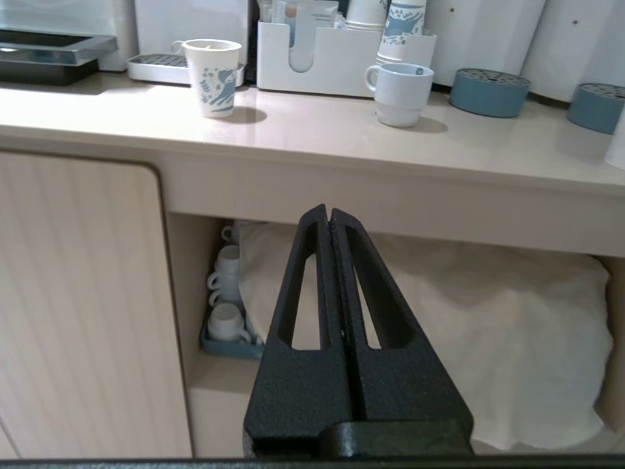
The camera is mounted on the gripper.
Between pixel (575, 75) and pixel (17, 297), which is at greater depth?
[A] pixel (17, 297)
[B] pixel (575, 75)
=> B
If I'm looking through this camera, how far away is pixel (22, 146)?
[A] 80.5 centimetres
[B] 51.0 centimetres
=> B
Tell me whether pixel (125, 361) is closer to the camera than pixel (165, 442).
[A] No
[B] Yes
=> B
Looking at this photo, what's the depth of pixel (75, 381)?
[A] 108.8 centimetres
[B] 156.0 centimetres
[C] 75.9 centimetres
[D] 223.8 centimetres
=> C
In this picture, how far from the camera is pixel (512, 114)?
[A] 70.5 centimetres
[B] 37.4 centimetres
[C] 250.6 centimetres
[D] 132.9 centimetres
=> A
